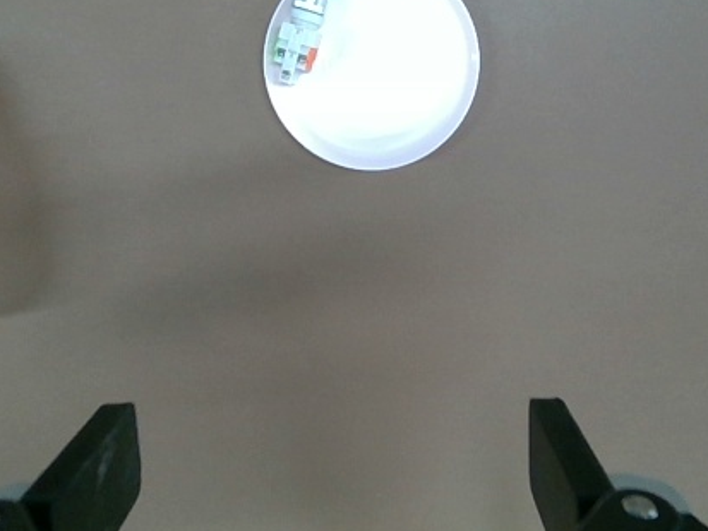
Question: how far r the fingers from the plate near (386, 91)
Answer: 44.1 cm

